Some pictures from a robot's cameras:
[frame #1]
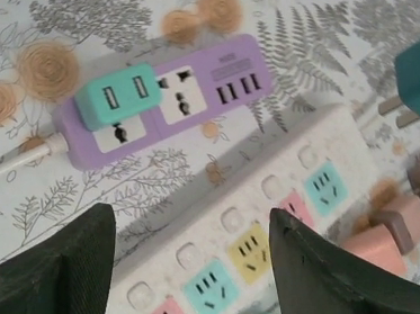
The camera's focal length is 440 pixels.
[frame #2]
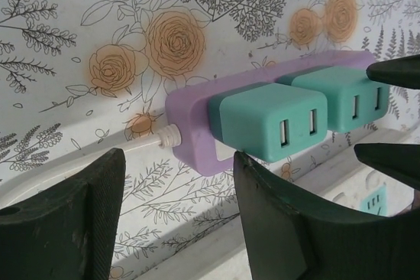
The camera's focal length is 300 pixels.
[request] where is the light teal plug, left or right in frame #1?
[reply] left
